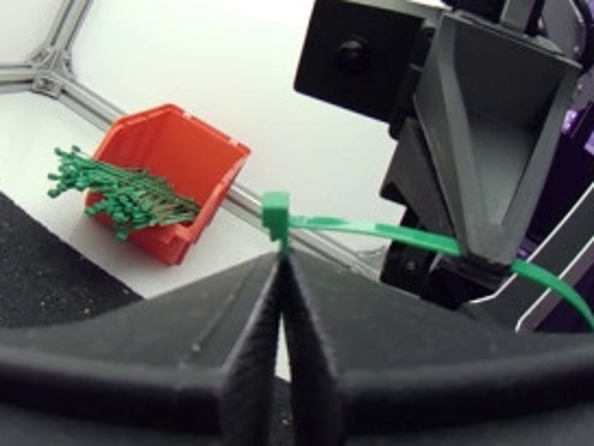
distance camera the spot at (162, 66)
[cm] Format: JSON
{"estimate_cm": 79.1}
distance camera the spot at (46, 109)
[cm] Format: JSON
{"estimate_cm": 73.8}
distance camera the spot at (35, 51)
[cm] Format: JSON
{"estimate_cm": 75.7}
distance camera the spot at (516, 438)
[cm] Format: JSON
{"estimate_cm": 4.4}
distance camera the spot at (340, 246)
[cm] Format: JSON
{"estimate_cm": 83.5}
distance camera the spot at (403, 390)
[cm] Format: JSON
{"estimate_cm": 4.3}
